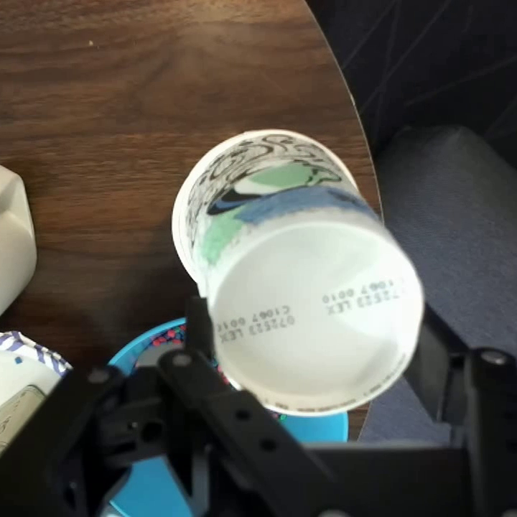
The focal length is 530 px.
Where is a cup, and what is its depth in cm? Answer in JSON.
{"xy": [297, 264], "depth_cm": 15.1}
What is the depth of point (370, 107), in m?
1.411
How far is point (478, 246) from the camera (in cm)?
110.0
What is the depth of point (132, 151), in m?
0.355
